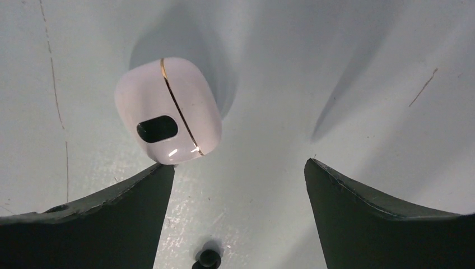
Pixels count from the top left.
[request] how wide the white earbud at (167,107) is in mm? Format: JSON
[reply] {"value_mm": 44}
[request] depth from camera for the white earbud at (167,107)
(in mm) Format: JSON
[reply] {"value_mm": 109}
